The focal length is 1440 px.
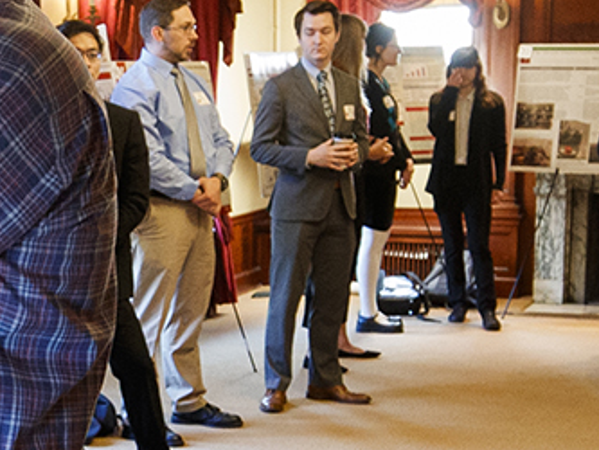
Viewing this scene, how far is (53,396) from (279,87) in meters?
4.06

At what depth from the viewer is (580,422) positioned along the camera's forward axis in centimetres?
552

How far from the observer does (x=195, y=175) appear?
5.23 m

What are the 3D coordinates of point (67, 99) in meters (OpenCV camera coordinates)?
(-0.21, -0.11, 1.26)

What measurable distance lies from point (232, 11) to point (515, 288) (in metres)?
2.24

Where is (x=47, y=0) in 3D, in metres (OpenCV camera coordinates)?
(-1.18, -1.04, 6.62)

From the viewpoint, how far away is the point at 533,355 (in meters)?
6.89

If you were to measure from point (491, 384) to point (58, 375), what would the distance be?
500cm

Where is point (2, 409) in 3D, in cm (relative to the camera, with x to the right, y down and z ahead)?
(-26, 16, 126)

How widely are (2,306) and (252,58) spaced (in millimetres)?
7022

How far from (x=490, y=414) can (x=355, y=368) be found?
90cm

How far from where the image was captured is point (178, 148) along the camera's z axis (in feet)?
16.5

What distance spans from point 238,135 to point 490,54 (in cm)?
166

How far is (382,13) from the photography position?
969cm

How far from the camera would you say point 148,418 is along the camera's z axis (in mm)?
4181

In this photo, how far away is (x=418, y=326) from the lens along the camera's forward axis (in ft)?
25.0

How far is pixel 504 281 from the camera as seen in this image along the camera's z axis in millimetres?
8823

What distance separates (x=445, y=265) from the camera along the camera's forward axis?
25.6 ft
